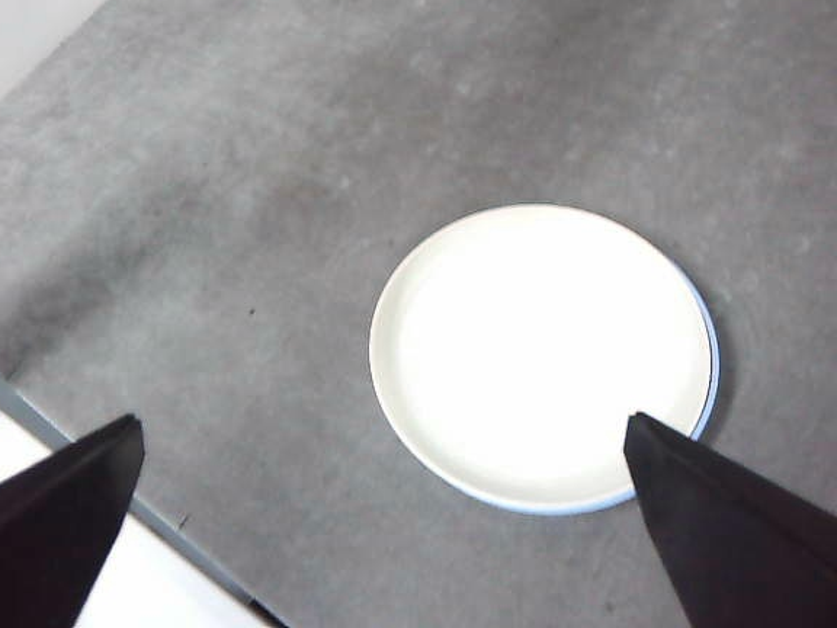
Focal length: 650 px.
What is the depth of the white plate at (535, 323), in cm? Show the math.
Real size ≈ 19.8 cm
Edge pixels: (430, 467), (652, 245)
Size in the image = √((652 − 430)² + (467 − 245)²) = 314 px
Depth = focal length × real size ÷ size in the image = 650 × 19.8 ÷ 314 = 41.0 cm
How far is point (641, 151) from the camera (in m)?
0.48
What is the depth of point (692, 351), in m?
0.40
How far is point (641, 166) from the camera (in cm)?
47.7
